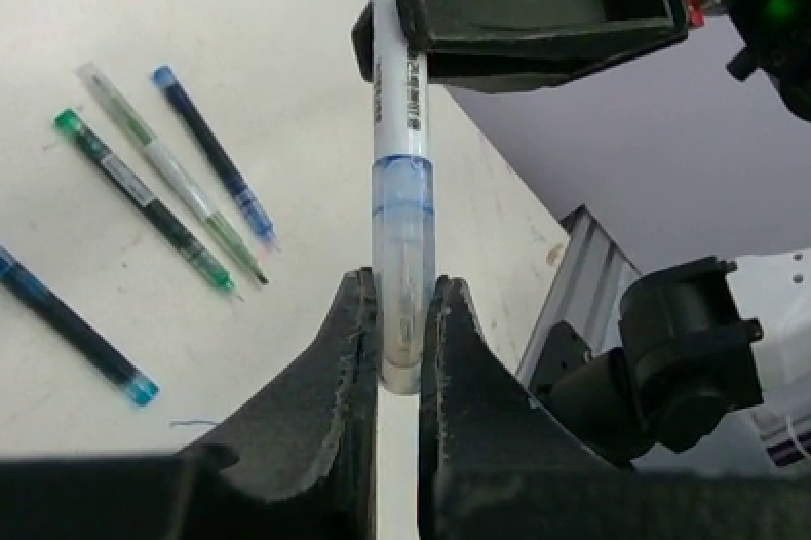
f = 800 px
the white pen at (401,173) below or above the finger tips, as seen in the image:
above
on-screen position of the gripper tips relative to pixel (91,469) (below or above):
above
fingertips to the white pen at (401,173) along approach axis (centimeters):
1.3
